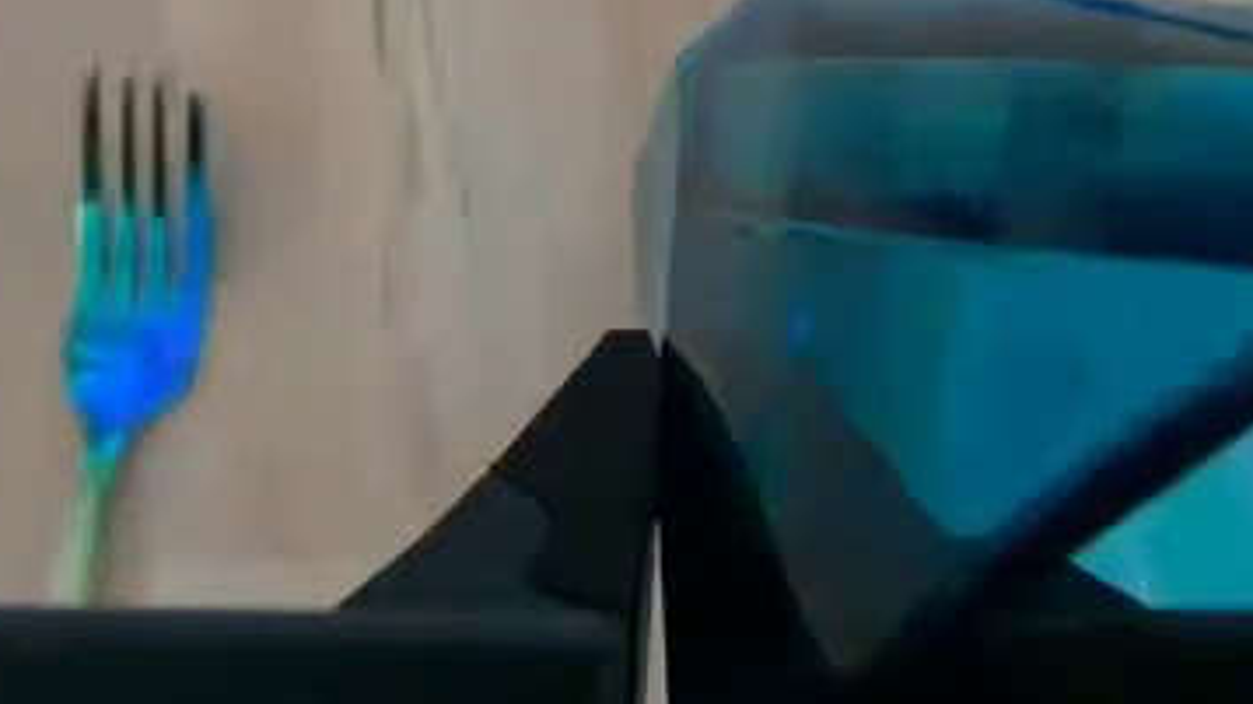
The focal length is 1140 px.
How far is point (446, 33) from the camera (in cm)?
23.0
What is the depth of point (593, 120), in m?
0.229
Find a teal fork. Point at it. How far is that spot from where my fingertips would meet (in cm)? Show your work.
Where the fingertips would meet: at (677, 384), depth ~ 11.0 cm
Teal fork: at (127, 334), depth ~ 21.0 cm
Forward = object depth - fingertip depth = 21.0 - 11.0 = 10.0 cm
Right of the fingertips ~ -9.3 cm
Down from the fingertips ~ 0.8 cm
Straight-line distance = sqrt(forward**2 + right**2 + down**2) = sqrt(10.0**2 + (-9.3)**2 + 0.8**2) = 13.7 cm
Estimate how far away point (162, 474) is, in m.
0.210
